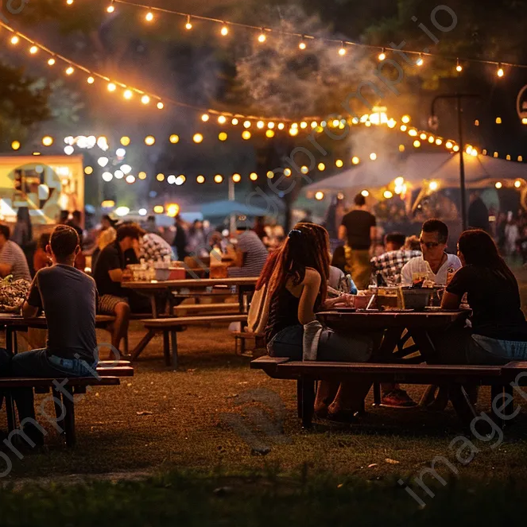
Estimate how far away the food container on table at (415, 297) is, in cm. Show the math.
Opposite edges: (398, 295), (431, 295)
Physical size: about 21.1 cm
Size in pixels = 431 - 398 = 33 px
Focal length: about 1140 px
Depth = focal length * physical size / size in pixels = 1140 * 21.1 / 33 = 728.9 cm
